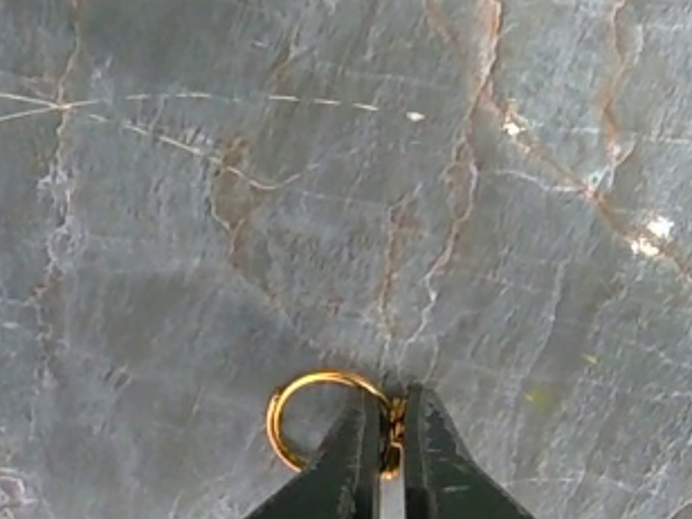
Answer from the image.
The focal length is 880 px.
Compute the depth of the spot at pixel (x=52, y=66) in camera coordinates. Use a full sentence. The range from the camera to the spot at pixel (x=52, y=66) is 5.1 in.
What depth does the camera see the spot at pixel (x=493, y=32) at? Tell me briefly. The spot at pixel (x=493, y=32) sits 5.0 in from the camera.
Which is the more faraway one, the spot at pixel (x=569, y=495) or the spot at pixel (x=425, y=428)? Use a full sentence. Of the pair the spot at pixel (x=569, y=495) and the spot at pixel (x=425, y=428), the one farther out is the spot at pixel (x=569, y=495).
